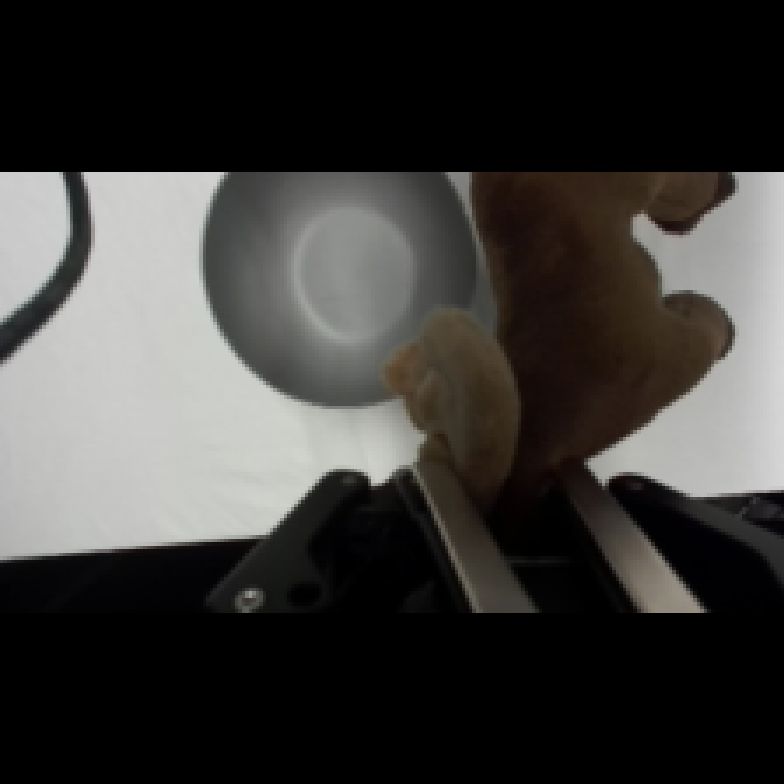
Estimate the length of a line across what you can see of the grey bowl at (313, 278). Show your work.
Physical size ~ 17.9 cm
Opposite edges: (208, 288), (474, 288)
Size in the image = 474 - 208 = 266 px
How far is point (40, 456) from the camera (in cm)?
40.0
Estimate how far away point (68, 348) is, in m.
0.368
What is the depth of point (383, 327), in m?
0.323
